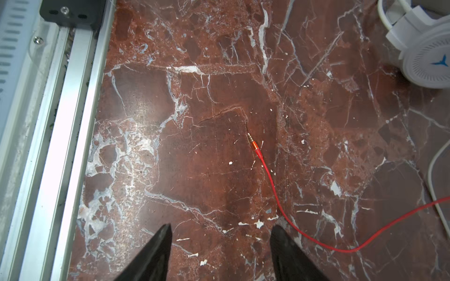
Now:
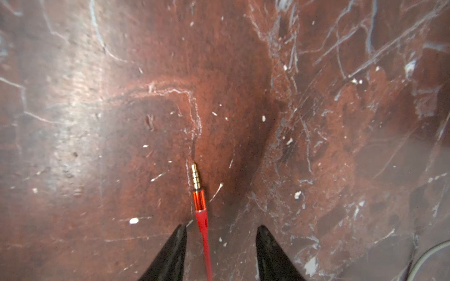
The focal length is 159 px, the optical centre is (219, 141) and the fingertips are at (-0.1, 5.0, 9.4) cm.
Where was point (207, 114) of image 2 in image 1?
[248, 113]
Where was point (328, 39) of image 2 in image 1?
[285, 76]
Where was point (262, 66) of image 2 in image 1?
[263, 92]
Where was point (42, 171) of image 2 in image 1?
[198, 144]
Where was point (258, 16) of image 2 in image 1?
[256, 78]
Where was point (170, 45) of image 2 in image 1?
[231, 94]
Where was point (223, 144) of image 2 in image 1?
[258, 123]
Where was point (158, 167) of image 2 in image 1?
[235, 137]
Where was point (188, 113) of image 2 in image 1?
[241, 114]
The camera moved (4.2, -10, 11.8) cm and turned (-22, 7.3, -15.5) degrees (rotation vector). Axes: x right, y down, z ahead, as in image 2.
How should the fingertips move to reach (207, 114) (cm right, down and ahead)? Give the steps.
Same point in image 1: (248, 113)
Lens distortion: small
Corrected for the turn = (248, 113) rotated by (22, -7.3, 15.5) degrees = (246, 52)
Parallax in y = 52 − 114 = -62 px
Pixels from centre = 52 − 141 = -89 px
Depth = (focal length × move down − pixels from centre × move ahead) ÷ parallax = (159 × (-10) − (-89) × 11.8) ÷ (-62) = (-1590 − (-1050.2)) ÷ (-62) = -539.8 ÷ (-62) = 8.7 cm
Right of the camera = (x − centre x) × depth ÷ focal length = (207 − 219) × 8.7 ÷ 159 = -0.7 cm
Down from the camera = (y − centre y) × depth ÷ focal length = (114 − 141) × 8.7 ÷ 159 = -1.5 cm
From the fingertips = (right, down, depth) − fingertips = (-0.7, -1.5, 8.7) − (-0.1, 5.0, 9.4) = (-0.6, -6.5, -0.7) cm
Between the fingers? no
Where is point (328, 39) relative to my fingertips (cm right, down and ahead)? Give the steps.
Same point in image 1: (285, 76)
Lens distortion: small, but non-square pixels can throw off triangulation
Depth by eye ≈ 9.8 cm
Right of the camera ≈ 6.8 cm
Down from the camera ≈ -5.9 cm
From the fingertips = (right, down, depth) − fingertips = (6.8, -5.9, 9.8) − (-0.1, 5.0, 9.4) = (6.9, -10.9, 0.4) cm
Between the fingers? no
